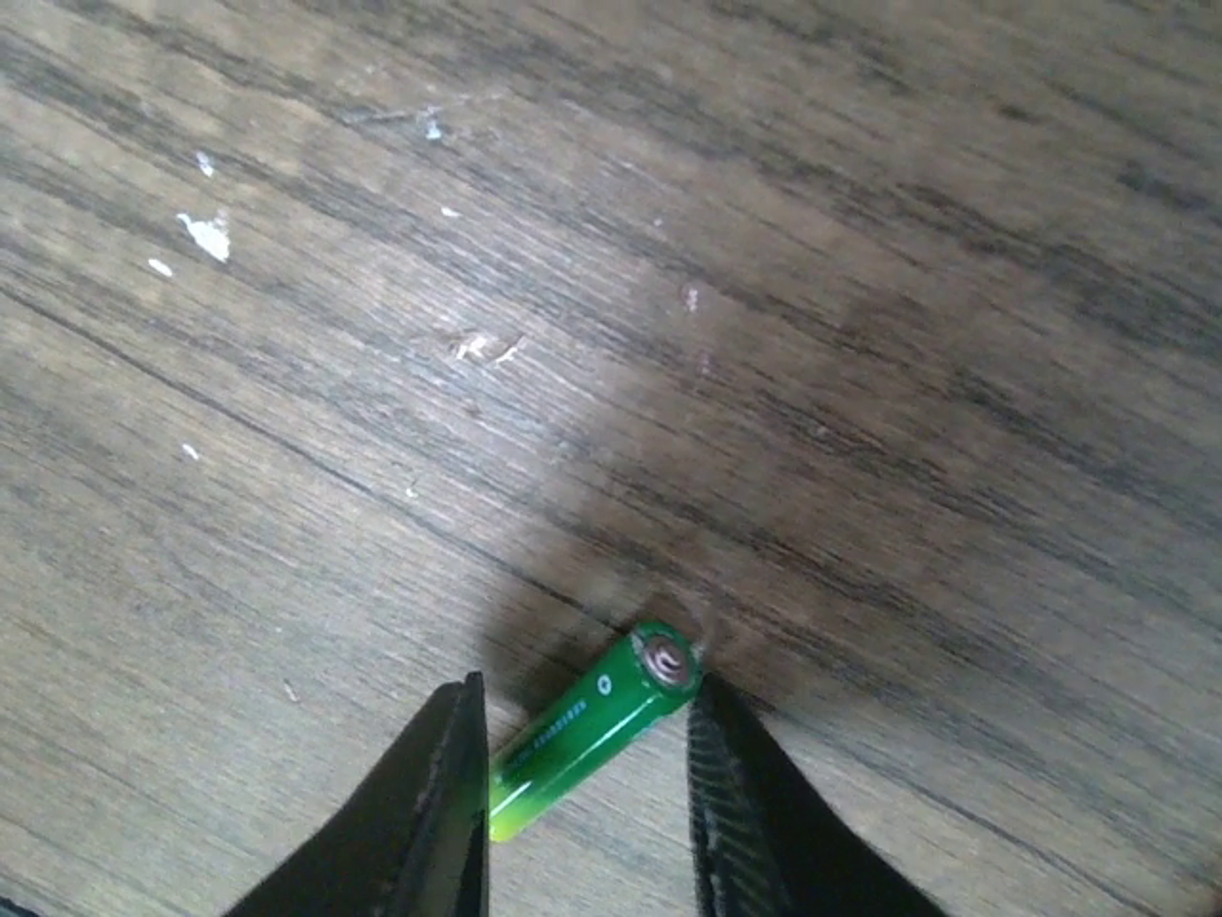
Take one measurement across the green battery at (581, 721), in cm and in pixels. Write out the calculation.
Real span: about 1.0 cm
Edges: (561, 696), (610, 759)
Apparent span = sqrt((610 - 561)^2 + (759 - 696)^2) = 80 px
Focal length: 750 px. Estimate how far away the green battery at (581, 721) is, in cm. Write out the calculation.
Depth = focal length * real span / apparent span = 750 * 1.0 / 80 = 9.4 cm
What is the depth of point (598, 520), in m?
0.086
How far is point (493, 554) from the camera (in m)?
0.092
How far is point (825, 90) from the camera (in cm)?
6.0
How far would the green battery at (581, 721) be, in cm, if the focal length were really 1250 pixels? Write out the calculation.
Depth = focal length * real span / apparent span = 1250 * 1.0 / 80 = 15.6 cm
